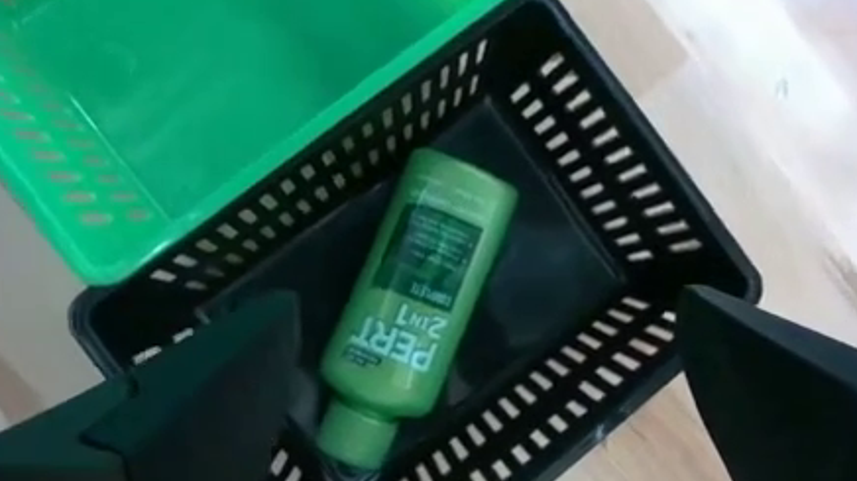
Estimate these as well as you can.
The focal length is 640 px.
[request] To find the small black slotted bin at (602,160) in a copy of this photo rotated 180 degrees, should you look on the left or right? Format: JSON
[reply] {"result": "left"}
[request] If the image centre were the origin and the x-axis pointed left, would the small black slotted bin at (602,160)'s x value be positive or negative? Format: JSON
[reply] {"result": "negative"}
